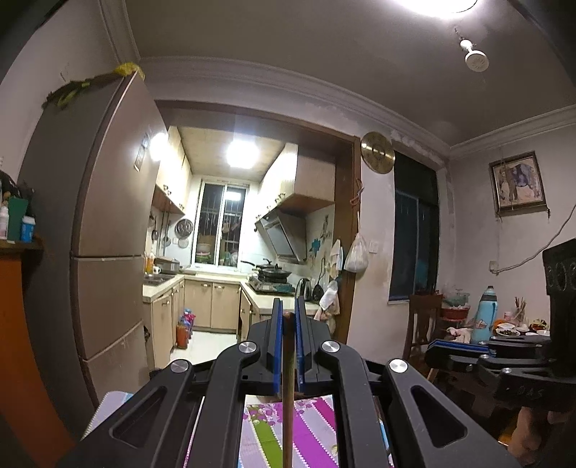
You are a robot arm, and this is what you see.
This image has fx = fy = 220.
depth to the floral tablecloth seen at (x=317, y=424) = 45.4 centimetres
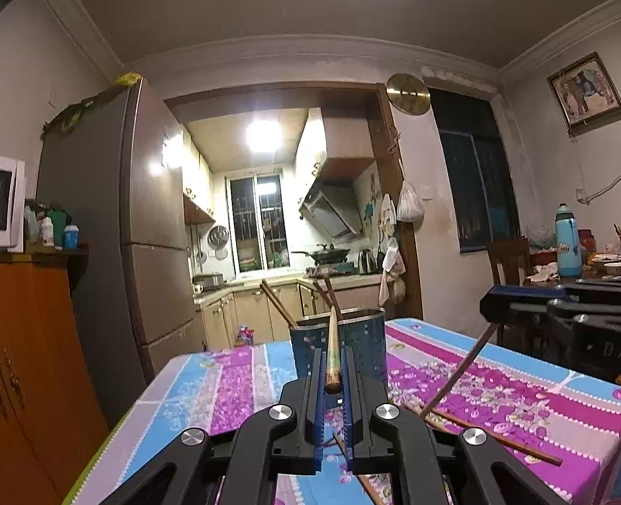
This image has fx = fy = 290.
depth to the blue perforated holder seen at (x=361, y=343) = 39.9 centimetres
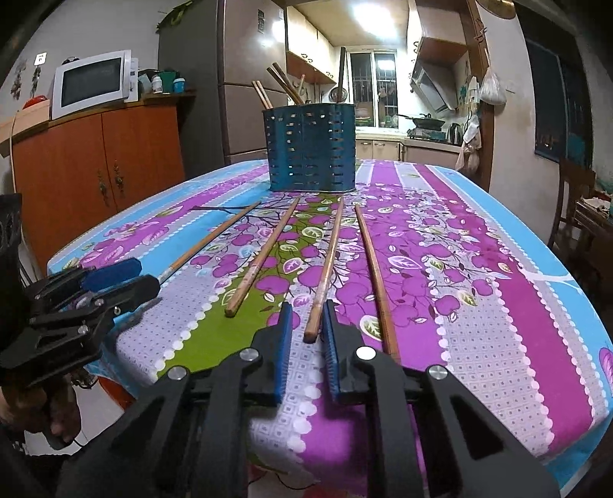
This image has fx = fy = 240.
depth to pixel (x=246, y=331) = 12.4 centimetres
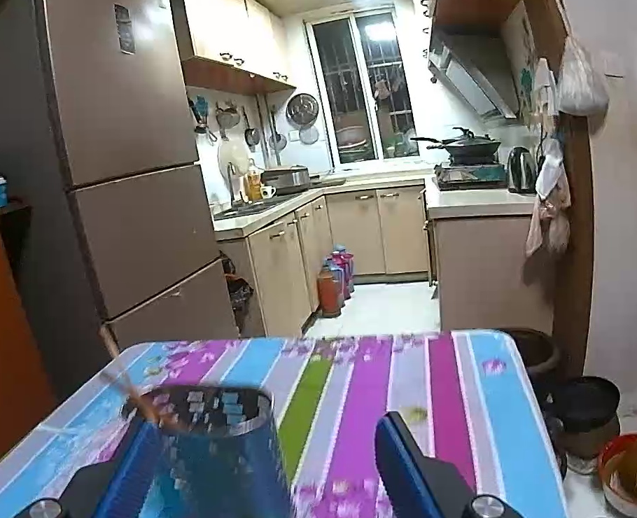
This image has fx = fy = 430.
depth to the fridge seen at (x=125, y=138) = 107.5 centimetres
